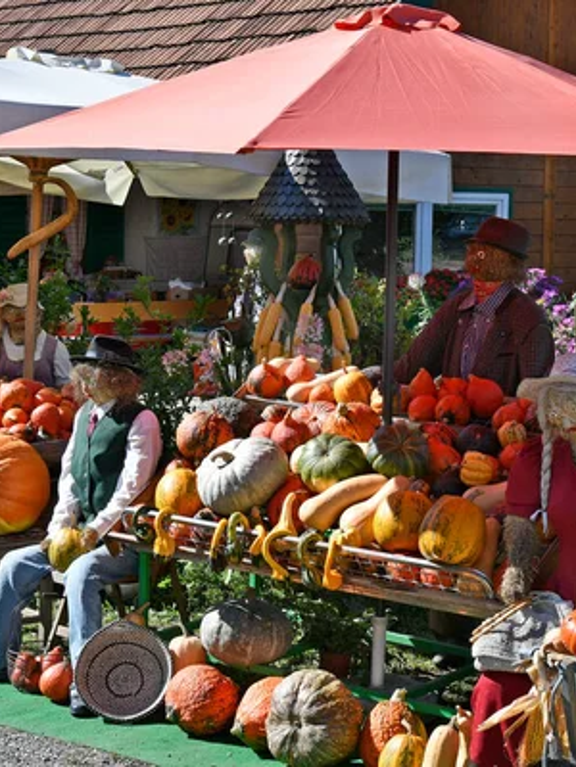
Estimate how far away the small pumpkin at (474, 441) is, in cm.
686.7
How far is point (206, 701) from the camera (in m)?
6.71
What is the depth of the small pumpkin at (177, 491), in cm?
710.2
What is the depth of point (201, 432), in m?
7.42
